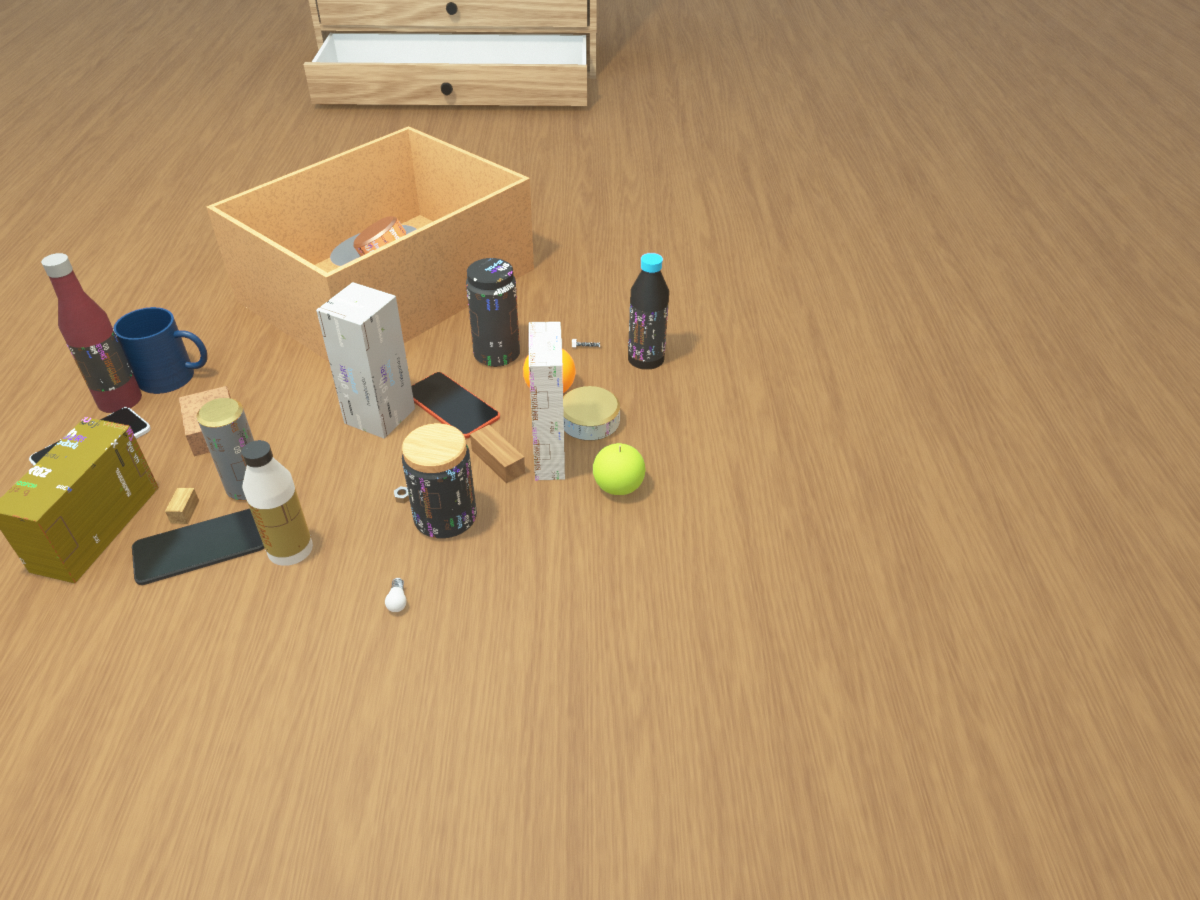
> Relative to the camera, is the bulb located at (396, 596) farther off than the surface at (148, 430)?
no
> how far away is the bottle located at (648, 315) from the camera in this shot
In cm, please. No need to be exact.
approx. 128 cm
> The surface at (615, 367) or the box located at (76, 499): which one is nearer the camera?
the box located at (76, 499)
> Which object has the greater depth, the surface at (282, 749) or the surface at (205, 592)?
the surface at (205, 592)
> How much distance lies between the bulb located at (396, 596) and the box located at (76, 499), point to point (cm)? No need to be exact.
approx. 39 cm
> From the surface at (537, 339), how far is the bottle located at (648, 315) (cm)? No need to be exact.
approx. 26 cm
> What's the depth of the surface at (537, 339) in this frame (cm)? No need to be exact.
approx. 108 cm
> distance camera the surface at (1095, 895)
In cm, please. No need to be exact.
approx. 80 cm
